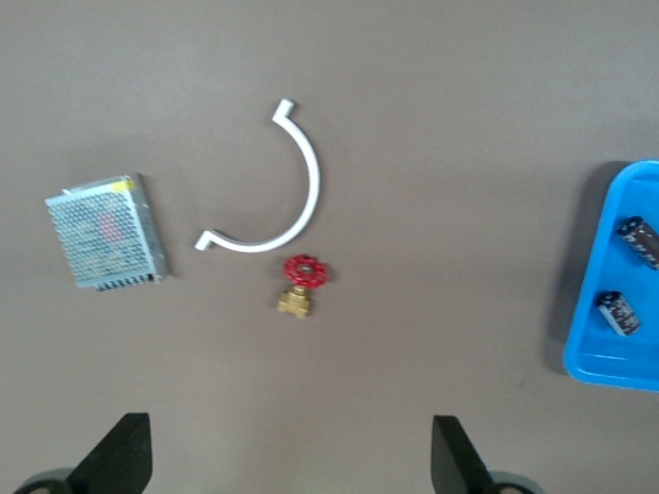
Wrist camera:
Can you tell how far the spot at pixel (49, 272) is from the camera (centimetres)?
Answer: 59.7
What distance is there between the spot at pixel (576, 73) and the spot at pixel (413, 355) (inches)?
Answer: 14.5
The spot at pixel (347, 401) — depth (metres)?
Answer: 0.622
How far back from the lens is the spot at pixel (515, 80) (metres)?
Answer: 0.515
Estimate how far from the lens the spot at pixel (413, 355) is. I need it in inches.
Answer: 23.7
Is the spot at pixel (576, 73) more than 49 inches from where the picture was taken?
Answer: no
